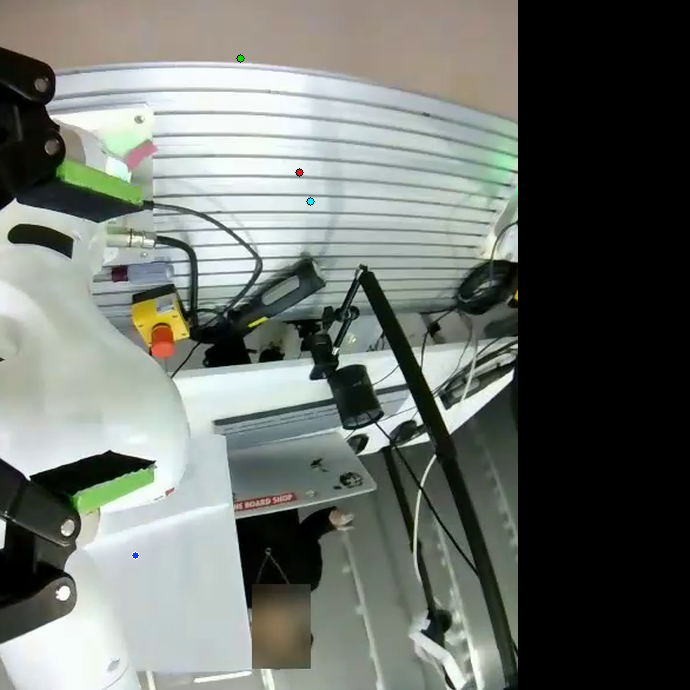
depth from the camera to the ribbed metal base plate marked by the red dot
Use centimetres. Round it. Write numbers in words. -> Fifty-three centimetres
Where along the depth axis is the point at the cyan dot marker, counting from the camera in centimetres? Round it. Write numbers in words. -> Fifty-eight centimetres
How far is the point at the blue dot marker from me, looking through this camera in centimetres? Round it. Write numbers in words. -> Sixty-two centimetres
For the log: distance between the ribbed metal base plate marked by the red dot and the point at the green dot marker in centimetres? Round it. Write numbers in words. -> Twenty-seven centimetres
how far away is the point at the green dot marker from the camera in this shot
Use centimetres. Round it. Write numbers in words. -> Twenty-seven centimetres
